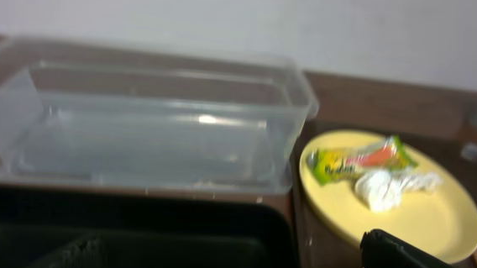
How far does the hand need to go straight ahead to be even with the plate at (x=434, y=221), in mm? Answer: 153 millimeters
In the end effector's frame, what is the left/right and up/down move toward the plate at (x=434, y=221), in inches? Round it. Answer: 8 inches right and 5 inches down
